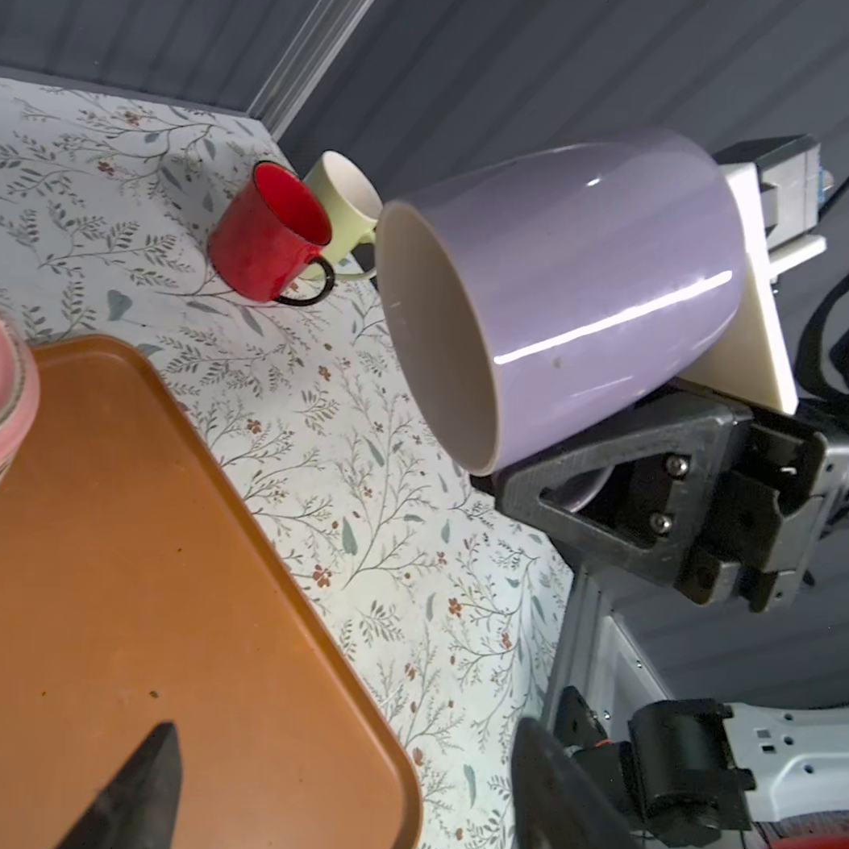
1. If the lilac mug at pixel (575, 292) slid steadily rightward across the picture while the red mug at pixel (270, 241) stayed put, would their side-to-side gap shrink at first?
no
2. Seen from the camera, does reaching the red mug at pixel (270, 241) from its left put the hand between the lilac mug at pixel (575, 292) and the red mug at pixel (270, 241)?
no
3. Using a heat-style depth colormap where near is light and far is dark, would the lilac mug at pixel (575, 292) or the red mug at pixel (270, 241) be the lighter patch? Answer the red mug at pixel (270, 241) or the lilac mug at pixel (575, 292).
the lilac mug
